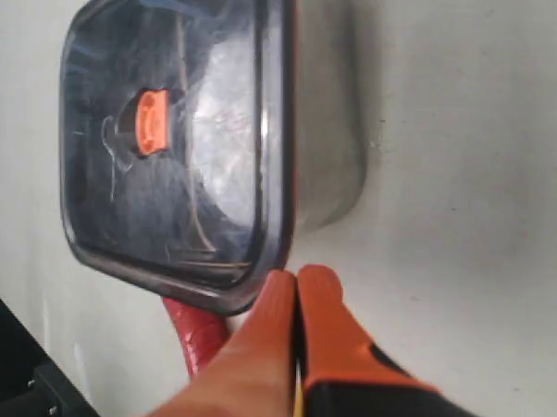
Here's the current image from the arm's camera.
Question: If the arm jogs its gripper a bit to the left in the camera image, does that move it away from or toward the lid at (177, 125)?
Answer: toward

Question: Hooking the lid at (177, 125) and towing it rightward across the picture would take it which way, toward the centre or away from the centre?
Answer: toward the centre

Question: If the sausage at (194, 334) and the lid at (177, 125) were towed in a line straight toward the camera, would the sausage at (194, 334) be in front?
Answer: no

Question: Under the rule 'ignore the lid at (177, 125) unless it is the nearer of it and the sausage at (194, 334) to the lens', is the lid at (177, 125) ignored?
Answer: no

